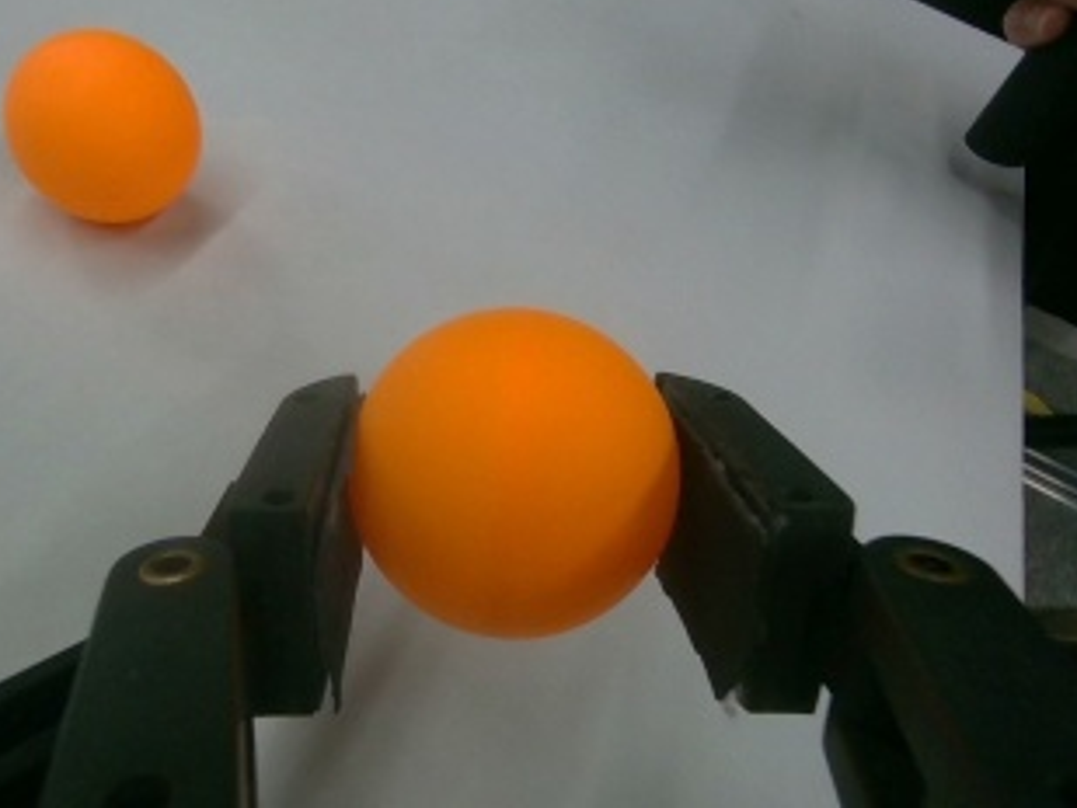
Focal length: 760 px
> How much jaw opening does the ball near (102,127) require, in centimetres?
~3.8cm
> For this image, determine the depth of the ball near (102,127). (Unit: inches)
~6.0in
